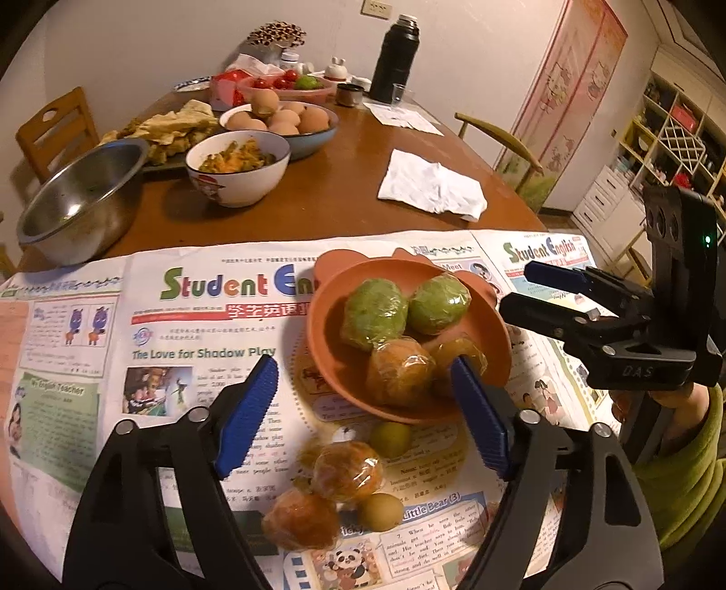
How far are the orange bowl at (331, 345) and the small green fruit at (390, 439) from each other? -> around 77mm
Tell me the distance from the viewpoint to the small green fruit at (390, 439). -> around 144mm
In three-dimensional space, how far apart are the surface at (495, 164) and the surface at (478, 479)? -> around 1877mm
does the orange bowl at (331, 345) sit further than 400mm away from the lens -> nope
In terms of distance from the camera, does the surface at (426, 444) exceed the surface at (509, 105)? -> nope
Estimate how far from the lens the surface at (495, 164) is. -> around 1557mm
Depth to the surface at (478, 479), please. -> around 153mm
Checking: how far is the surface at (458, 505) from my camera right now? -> around 140mm
